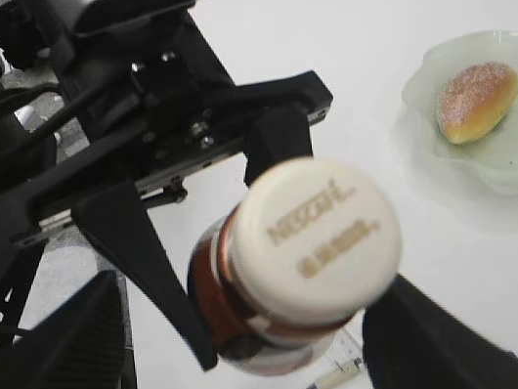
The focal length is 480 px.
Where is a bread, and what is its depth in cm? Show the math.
Location: (476, 98)
Opposite edges: (443, 132), (509, 66)
Size in the image = √((509 - 443)² + (132 - 66)²) = 93 px
Physical size ≈ 10.5 cm
Depth = focal length × physical size / size in the image = 480 × 10.5 / 93 = 54.2 cm
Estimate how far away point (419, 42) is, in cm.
64.4
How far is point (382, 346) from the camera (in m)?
0.104
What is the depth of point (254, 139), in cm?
20.5
